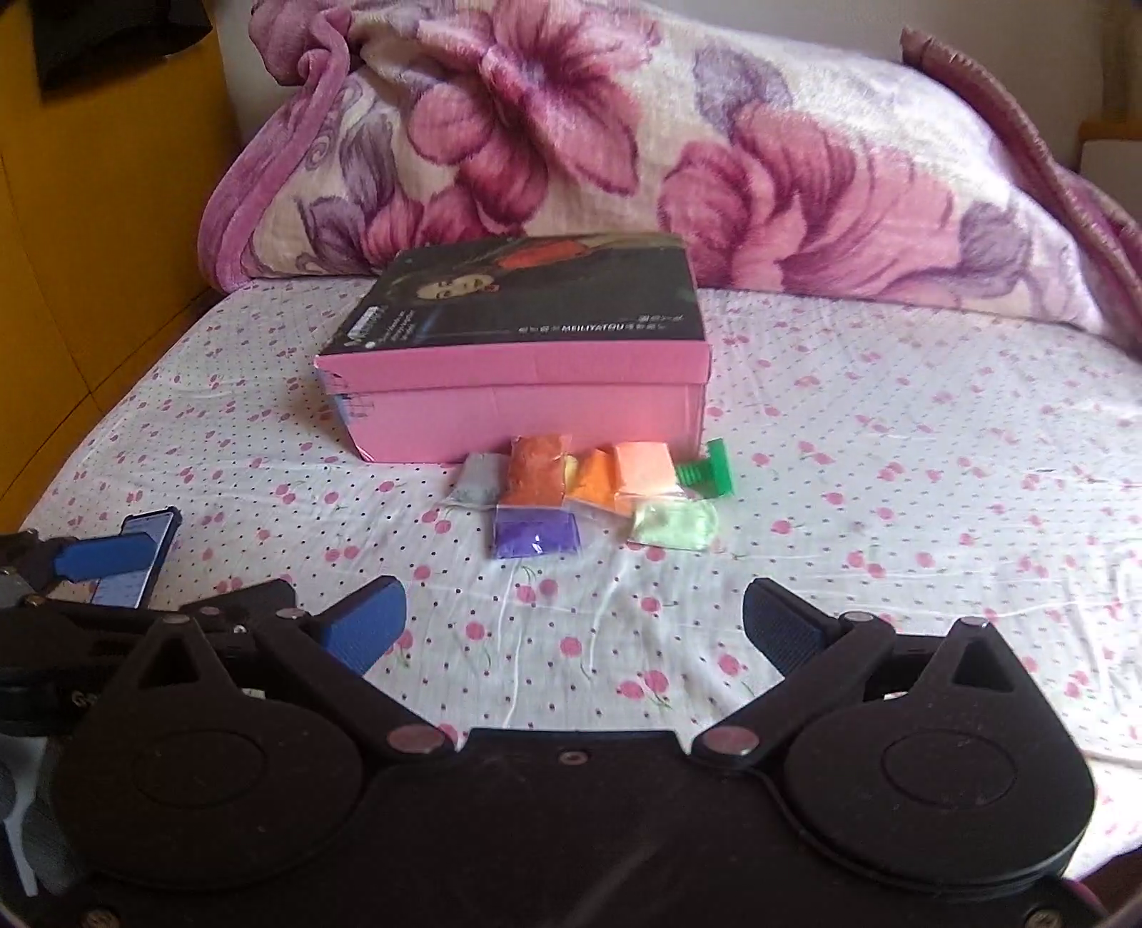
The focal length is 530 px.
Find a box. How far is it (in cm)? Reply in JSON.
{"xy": [473, 346], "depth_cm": 34.3}
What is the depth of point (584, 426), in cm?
38.1
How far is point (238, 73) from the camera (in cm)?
99.3
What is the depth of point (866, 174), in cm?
46.6
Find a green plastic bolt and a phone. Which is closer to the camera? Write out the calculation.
Green plastic bolt: pixel (711, 472), depth: about 35.8 cm
Phone: pixel (133, 587), depth: about 31.4 cm
Compare the depths: 31.4 < 35.8
Closer to the camera: phone
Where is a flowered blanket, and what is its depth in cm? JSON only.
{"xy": [803, 168], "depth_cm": 48.2}
